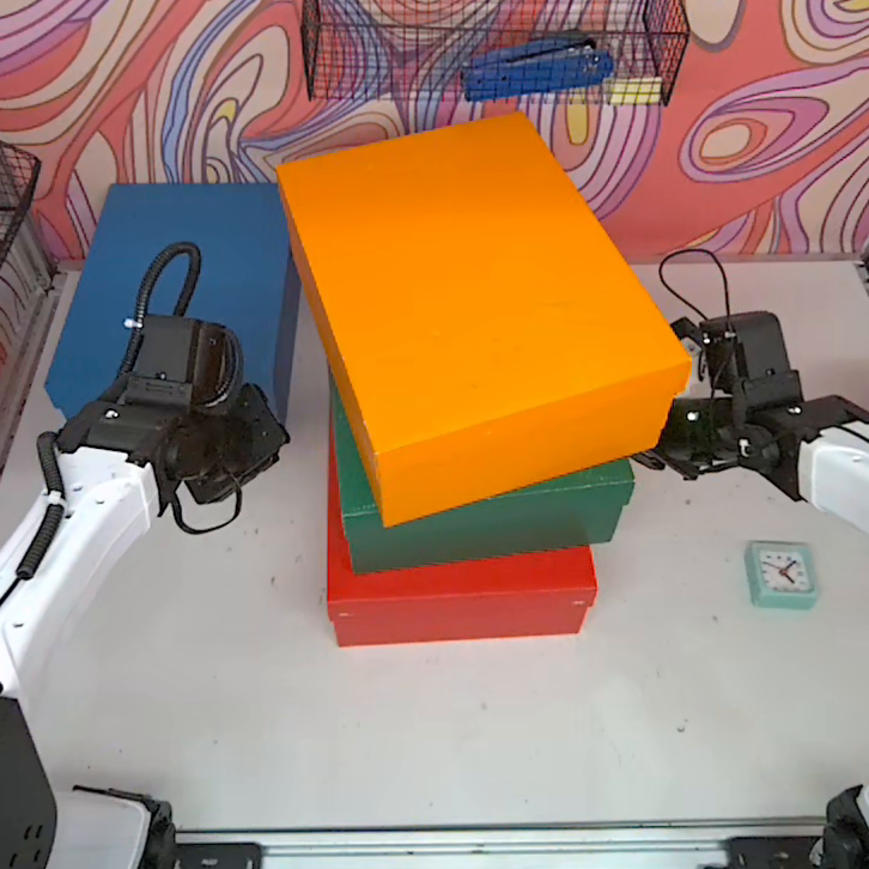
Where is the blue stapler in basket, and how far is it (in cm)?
(542, 66), 83.0 cm
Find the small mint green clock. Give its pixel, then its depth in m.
(779, 576), 0.914 m
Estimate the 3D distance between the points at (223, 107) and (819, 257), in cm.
85.8
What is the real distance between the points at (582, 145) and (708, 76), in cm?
17.3
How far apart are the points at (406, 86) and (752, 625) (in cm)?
72.2
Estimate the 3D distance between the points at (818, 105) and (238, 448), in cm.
83.1
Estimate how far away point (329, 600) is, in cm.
80.0
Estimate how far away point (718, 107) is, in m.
1.090
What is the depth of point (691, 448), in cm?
77.5
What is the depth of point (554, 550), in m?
0.815
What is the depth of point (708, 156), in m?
1.145
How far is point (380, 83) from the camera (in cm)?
106.0
